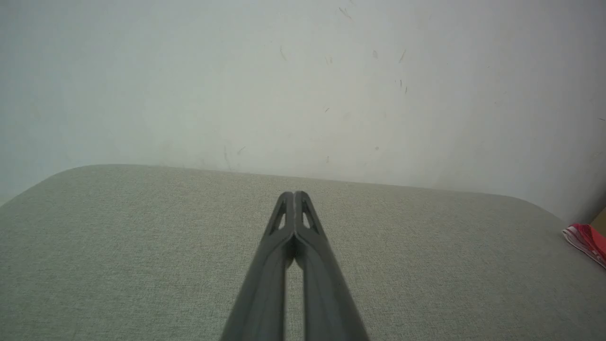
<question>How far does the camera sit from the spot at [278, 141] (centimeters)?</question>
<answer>That's 59.1 centimeters.</answer>
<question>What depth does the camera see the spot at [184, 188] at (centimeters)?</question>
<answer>Maybe 38.5 centimeters.</answer>
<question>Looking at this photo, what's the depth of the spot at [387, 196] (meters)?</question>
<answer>Looks like 0.418 meters.</answer>
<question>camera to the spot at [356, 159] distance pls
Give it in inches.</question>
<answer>The camera is 24.9 inches from the spot at [356, 159].</answer>
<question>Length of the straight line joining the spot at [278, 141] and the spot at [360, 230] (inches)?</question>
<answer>roughly 13.3 inches</answer>
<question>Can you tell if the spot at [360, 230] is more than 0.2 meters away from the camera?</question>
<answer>yes</answer>
